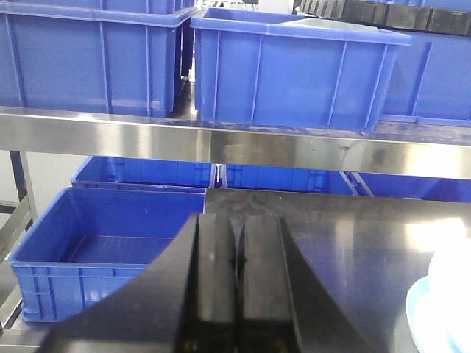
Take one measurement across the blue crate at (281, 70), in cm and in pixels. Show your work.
Physical span ≈ 31.7 cm
Edges: (196, 63), (389, 79)
Span in the image = sqrt((389 - 196)^2 + (79 - 63)^2) = 194 px
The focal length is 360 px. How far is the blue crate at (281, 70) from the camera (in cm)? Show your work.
Depth = focal length * physical span / span in the image = 360 * 31.7 / 194 = 58.8 cm
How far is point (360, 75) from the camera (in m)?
0.60
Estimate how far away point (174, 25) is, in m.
0.54
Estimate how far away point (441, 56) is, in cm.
68.4
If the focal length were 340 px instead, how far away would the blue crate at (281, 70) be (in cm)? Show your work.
Depth = focal length * physical span / span in the image = 340 * 31.7 / 194 = 55.6 cm
